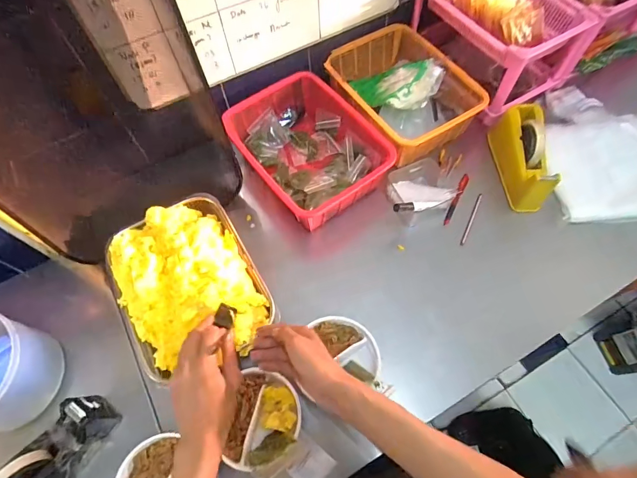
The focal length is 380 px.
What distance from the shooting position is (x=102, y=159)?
2.439 ft

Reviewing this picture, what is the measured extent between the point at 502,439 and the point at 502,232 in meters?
0.702

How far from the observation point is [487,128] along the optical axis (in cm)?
82.3

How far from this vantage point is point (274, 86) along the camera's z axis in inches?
30.97

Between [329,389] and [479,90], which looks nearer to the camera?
[329,389]

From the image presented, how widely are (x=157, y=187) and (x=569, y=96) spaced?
924mm

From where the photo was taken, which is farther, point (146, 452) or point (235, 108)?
point (235, 108)

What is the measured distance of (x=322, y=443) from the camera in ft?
1.866

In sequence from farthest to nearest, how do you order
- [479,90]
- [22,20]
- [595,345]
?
1. [595,345]
2. [479,90]
3. [22,20]

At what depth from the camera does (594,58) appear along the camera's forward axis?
2.604 ft

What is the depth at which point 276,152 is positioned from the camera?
31.60 inches

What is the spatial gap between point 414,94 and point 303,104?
242 millimetres

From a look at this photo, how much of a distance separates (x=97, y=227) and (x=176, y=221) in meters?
0.235

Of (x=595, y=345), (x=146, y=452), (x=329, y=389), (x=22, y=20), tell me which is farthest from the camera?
(x=595, y=345)

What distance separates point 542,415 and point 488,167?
1224 mm

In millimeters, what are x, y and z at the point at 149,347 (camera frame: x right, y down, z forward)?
(-259, 166, 579)

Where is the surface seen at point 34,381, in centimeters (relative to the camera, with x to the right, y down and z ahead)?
(-43.8, 21.9, 58.2)

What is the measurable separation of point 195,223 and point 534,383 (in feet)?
4.947

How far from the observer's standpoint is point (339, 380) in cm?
41.5

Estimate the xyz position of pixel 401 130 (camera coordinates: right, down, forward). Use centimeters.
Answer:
(17.1, -22.4, 77.8)

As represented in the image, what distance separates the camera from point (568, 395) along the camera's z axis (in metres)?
1.444

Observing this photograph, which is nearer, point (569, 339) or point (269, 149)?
point (269, 149)

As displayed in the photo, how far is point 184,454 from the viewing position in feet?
1.329
